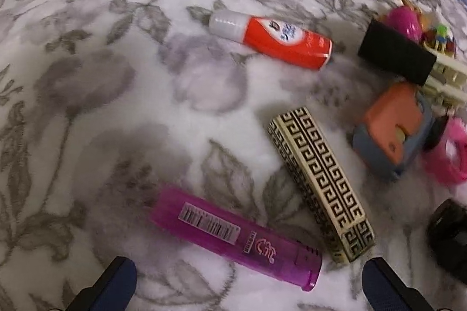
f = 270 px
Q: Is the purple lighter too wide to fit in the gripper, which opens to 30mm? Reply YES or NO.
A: NO
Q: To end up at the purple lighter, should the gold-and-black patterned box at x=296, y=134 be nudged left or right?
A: left
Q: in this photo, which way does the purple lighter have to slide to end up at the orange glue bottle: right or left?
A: right
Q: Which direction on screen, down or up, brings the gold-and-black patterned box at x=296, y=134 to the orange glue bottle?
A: up
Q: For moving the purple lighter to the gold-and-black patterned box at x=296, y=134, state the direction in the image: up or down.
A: up
